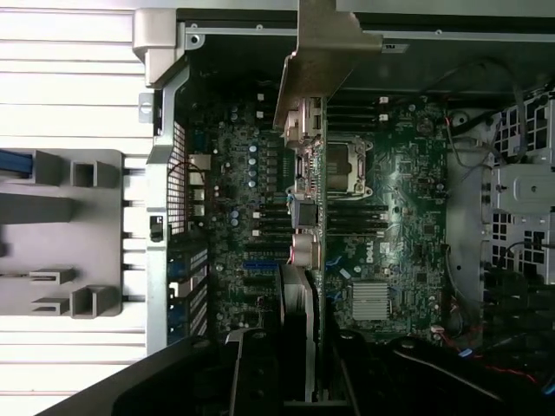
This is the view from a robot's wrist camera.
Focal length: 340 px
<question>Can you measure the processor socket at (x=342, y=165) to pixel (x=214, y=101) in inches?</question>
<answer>Somewhere around 6.7 inches.</answer>
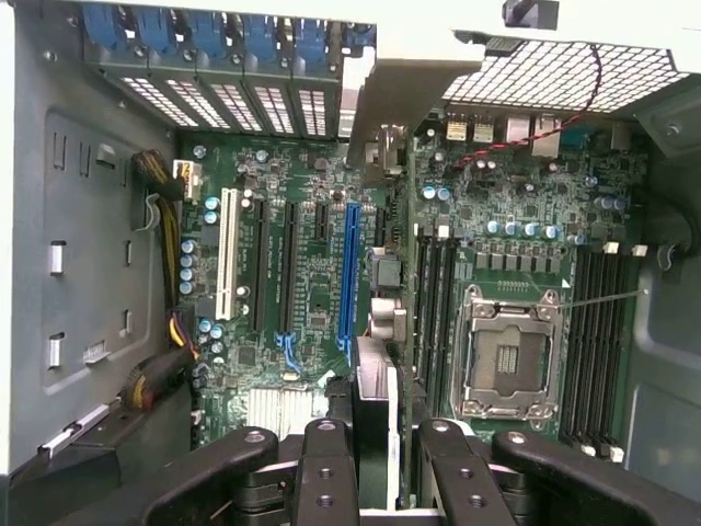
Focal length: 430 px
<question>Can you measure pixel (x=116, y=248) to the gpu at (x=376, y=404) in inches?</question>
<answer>Somewhere around 6.8 inches.</answer>
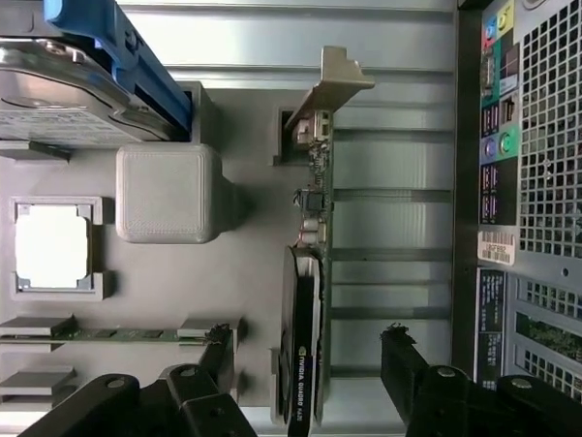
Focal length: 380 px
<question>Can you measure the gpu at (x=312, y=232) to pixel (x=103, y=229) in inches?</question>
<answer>Somewhere around 5.7 inches.</answer>
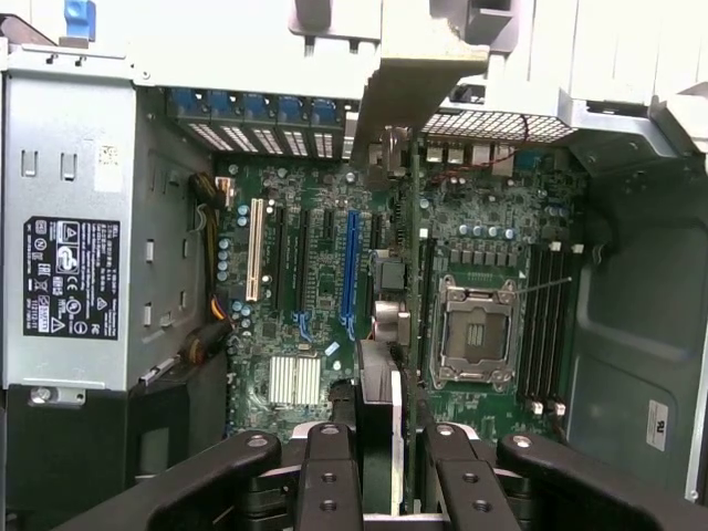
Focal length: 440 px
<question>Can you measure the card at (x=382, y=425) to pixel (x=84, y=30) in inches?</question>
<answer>Somewhere around 9.9 inches.</answer>
